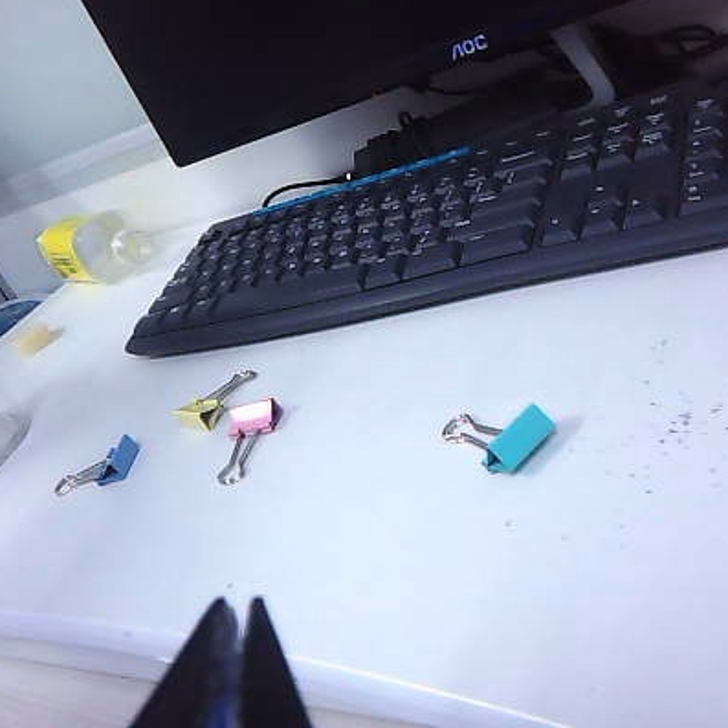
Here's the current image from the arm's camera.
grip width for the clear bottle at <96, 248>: 5.8 cm
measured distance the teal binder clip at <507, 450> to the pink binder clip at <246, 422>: 15.3 cm
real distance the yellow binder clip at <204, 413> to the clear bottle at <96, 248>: 32.3 cm
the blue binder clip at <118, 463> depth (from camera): 43.5 cm
